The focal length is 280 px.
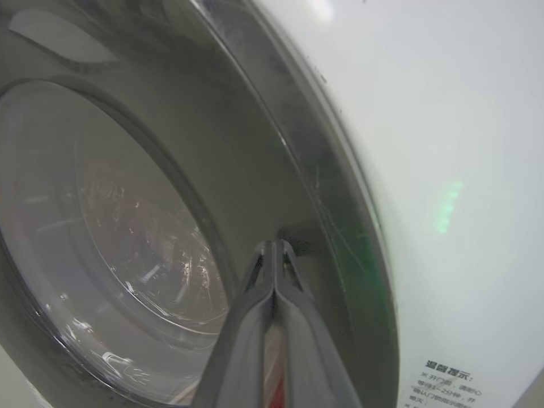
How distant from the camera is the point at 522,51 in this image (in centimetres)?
10.3

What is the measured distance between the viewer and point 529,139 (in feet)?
0.365

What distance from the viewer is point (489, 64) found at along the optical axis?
0.109m

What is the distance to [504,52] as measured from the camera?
10.7 centimetres

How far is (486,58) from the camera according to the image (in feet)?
0.358
